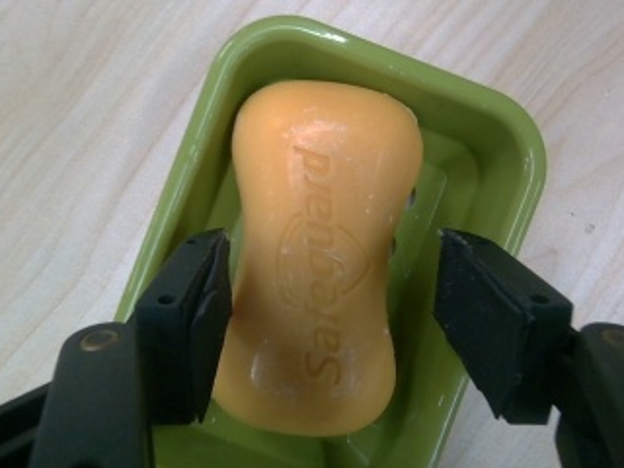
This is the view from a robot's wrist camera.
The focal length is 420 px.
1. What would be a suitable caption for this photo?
A robot gripper reaches around an orange bar of Safeguard soap in a green dish.
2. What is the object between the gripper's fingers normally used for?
It is normally used with water for washing hands and body.
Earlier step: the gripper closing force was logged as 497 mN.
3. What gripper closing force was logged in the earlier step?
497 mN
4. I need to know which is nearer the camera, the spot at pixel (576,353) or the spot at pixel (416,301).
the spot at pixel (576,353)
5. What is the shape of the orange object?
Rounded bar with a narrower middle
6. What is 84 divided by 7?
84 divided by 7 is 12.
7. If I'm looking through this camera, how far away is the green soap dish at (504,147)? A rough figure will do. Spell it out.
twelve centimetres
